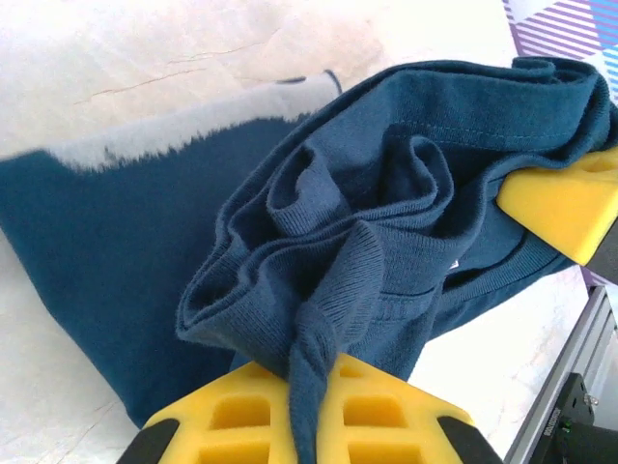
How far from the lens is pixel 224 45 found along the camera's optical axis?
0.226 metres

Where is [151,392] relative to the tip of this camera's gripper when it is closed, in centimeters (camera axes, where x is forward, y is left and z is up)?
(7.6, 6.9, -3.6)

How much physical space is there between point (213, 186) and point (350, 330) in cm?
14.3

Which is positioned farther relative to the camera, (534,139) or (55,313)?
(55,313)

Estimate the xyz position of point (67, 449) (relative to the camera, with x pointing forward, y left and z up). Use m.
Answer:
(0.152, 0.096, -0.088)

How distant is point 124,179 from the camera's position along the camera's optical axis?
0.584 ft

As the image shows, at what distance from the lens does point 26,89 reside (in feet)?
0.529

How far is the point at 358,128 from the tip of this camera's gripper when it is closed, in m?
0.069

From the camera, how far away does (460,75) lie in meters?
0.114

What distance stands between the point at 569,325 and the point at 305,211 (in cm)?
55.2

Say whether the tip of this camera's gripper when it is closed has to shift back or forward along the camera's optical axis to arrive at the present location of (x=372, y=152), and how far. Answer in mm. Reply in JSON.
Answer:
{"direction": "forward", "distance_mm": 21}

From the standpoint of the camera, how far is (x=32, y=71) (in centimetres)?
16.3

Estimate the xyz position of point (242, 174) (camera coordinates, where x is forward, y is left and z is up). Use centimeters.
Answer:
(21.4, 3.4, 3.3)

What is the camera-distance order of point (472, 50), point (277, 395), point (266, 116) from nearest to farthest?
point (277, 395)
point (266, 116)
point (472, 50)

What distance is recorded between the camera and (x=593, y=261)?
0.449 feet

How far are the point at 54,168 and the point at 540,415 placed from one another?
49.0 centimetres

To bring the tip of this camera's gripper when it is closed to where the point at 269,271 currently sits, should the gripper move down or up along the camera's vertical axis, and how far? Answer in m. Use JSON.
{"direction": "up", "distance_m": 0.027}

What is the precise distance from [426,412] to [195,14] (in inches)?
9.20

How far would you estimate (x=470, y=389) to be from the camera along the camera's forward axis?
334 mm

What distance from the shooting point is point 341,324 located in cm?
7.6

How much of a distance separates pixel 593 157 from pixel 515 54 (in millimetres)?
476

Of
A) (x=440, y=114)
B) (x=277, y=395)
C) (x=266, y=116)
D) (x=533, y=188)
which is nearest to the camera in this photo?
(x=277, y=395)

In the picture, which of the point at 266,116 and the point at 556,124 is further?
the point at 266,116

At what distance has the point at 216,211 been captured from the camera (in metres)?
0.201

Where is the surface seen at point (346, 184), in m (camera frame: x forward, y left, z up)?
(0.111, -0.012, 0.014)

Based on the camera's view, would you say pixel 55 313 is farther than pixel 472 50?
No

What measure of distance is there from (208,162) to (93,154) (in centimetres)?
5.5
